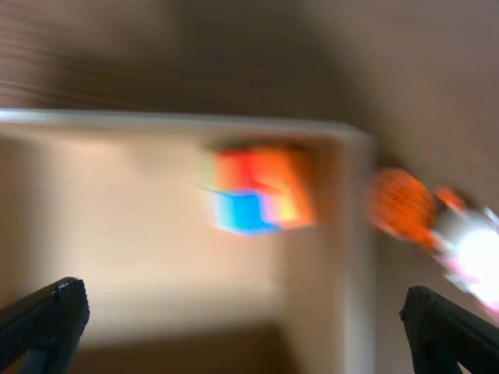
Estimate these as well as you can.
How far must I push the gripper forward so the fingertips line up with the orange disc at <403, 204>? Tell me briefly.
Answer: It's 17.5 cm.
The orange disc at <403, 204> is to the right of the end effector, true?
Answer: yes
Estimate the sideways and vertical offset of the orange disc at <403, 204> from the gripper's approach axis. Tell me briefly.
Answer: It's 13.2 cm to the right and 5.8 cm down.
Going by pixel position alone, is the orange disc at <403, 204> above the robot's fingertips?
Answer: Yes.
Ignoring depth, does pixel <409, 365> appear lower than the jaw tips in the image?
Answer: Yes.
